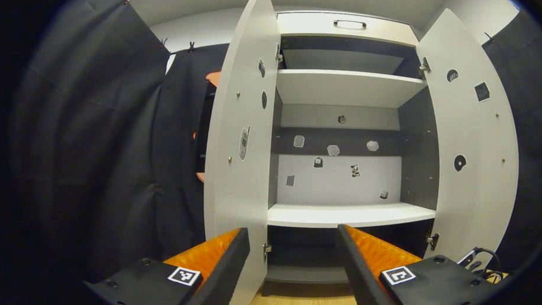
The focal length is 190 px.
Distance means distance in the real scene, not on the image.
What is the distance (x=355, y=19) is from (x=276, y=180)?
76.3 cm

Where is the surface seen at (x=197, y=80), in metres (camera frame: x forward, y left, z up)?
(1.023, 0.469, 0.490)

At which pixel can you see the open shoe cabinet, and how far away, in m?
[348,87], 0.555 m

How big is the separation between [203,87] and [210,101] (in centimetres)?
13.9

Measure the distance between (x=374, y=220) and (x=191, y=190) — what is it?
35.89 inches

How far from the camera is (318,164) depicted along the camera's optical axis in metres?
0.69

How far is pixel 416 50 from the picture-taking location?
0.41 m

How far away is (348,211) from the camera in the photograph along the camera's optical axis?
53.6 centimetres

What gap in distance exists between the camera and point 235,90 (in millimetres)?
239

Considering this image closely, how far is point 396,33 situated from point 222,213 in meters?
0.80

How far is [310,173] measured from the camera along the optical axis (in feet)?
2.28

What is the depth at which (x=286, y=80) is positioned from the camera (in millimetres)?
560

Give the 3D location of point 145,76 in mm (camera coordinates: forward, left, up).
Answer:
(794, 719, 461)

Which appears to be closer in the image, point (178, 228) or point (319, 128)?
point (319, 128)

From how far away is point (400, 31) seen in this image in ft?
1.41

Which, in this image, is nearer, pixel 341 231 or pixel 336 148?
pixel 341 231

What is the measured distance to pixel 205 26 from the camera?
1687 mm
